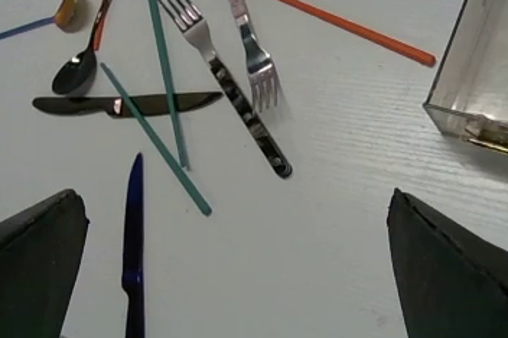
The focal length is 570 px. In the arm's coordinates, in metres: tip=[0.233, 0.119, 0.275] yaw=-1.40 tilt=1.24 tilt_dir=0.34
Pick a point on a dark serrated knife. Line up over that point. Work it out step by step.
Dark serrated knife: at (152, 106)
Going straight down, the gripper lands at: (421, 275)
Error right in the picture ~ -0.223 m
Error up in the picture ~ 0.152 m
Picture right, in the arm's axes = (cos(yaw), sin(yaw)) = (cos(-1.40), sin(-1.40)) = (0.170, -0.985)
Picture up, in the arm's axes = (-sin(yaw), cos(yaw)) = (0.985, 0.170)
Move = error right * picture right + error up * picture up = -0.223 * (0.170, -0.985) + 0.152 * (0.985, 0.170) = (0.112, 0.245) m
Goal = tip + move = (0.233, 0.119) + (0.112, 0.245) = (0.345, 0.364) m
Distance to move = sqrt(0.112**2 + 0.245**2) = 0.269 m
Lined up to begin with (within 0.02 m)? 0.269 >= 0.02, so no
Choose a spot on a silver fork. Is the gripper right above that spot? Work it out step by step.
Silver fork: at (178, 5)
Going straight down, the gripper lands at: (421, 275)
Error right in the picture ~ -0.201 m
Error up in the picture ~ 0.248 m
Picture right, in the arm's axes = (cos(yaw), sin(yaw)) = (cos(-1.40), sin(-1.40)) = (0.170, -0.985)
Picture up, in the arm's axes = (-sin(yaw), cos(yaw)) = (0.985, 0.170)
Move = error right * picture right + error up * picture up = -0.201 * (0.170, -0.985) + 0.248 * (0.985, 0.170) = (0.210, 0.240) m
Goal = tip + move = (0.233, 0.119) + (0.210, 0.240) = (0.443, 0.359) m
Distance to move = sqrt(0.210**2 + 0.240**2) = 0.319 m
Lined up (within 0.02 m)? 0.319 >= 0.02, so no
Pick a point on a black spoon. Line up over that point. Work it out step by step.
Black spoon: at (75, 74)
Going straight down, the gripper lands at: (421, 275)
Error right in the picture ~ -0.311 m
Error up in the picture ~ 0.196 m
Picture right, in the arm's axes = (cos(yaw), sin(yaw)) = (cos(-1.40), sin(-1.40)) = (0.170, -0.985)
Picture up, in the arm's axes = (-sin(yaw), cos(yaw)) = (0.985, 0.170)
Move = error right * picture right + error up * picture up = -0.311 * (0.170, -0.985) + 0.196 * (0.985, 0.170) = (0.140, 0.340) m
Goal = tip + move = (0.233, 0.119) + (0.140, 0.340) = (0.373, 0.459) m
Distance to move = sqrt(0.140**2 + 0.340**2) = 0.368 m
Lined up to begin with (within 0.02 m)? 0.368 >= 0.02, so no
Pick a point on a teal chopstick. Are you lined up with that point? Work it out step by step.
Teal chopstick: at (196, 197)
Going straight down, the gripper lands at: (421, 275)
Error right in the picture ~ -0.173 m
Error up in the picture ~ 0.065 m
Picture right, in the arm's axes = (cos(yaw), sin(yaw)) = (cos(-1.40), sin(-1.40)) = (0.170, -0.985)
Picture up, in the arm's axes = (-sin(yaw), cos(yaw)) = (0.985, 0.170)
Move = error right * picture right + error up * picture up = -0.173 * (0.170, -0.985) + 0.065 * (0.985, 0.170) = (0.035, 0.181) m
Goal = tip + move = (0.233, 0.119) + (0.035, 0.181) = (0.268, 0.300) m
Distance to move = sqrt(0.035**2 + 0.181**2) = 0.184 m
Lined up (within 0.02 m)? 0.184 >= 0.02, so no
